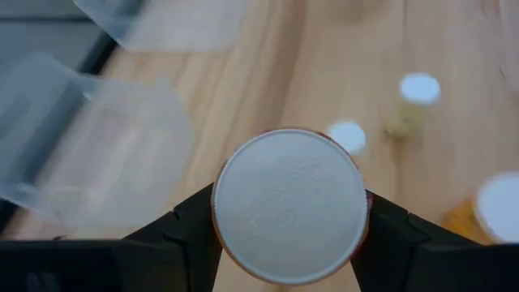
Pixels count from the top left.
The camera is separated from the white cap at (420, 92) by 19.4 cm.
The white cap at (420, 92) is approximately 2.7 cm in width.
